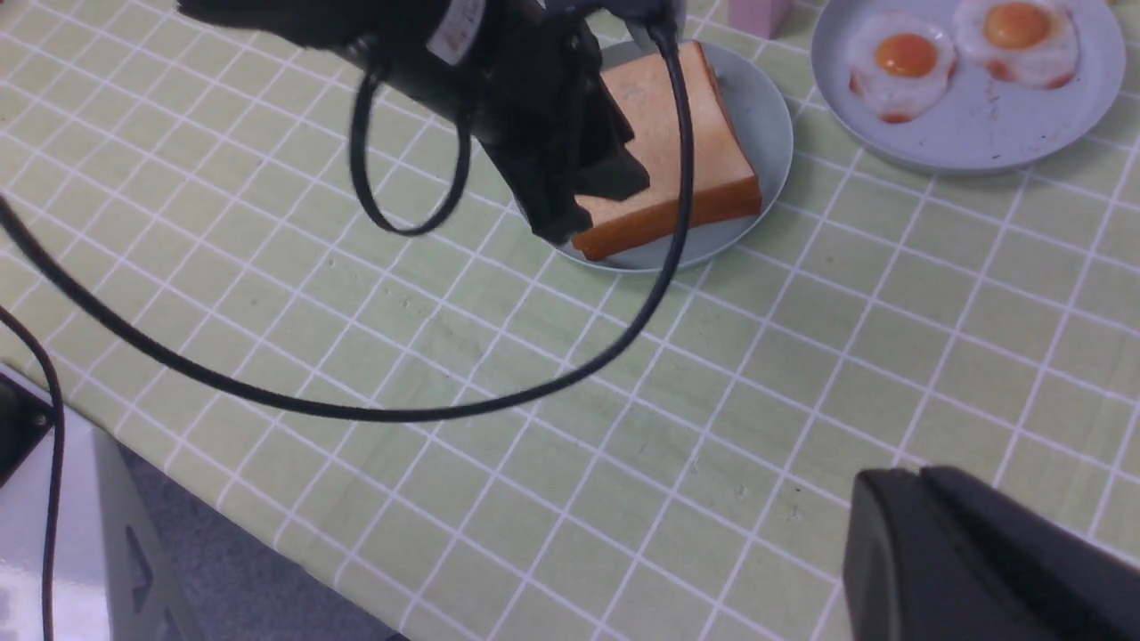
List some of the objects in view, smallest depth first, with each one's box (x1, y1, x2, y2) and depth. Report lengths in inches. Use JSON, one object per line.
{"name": "gray plate", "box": [811, 0, 1126, 174], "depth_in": 20.0}
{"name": "fried egg", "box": [953, 0, 1079, 89], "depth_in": 20.4}
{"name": "fried egg", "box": [848, 11, 957, 124], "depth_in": 20.9}
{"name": "gray plate", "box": [558, 43, 794, 273], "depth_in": 21.2}

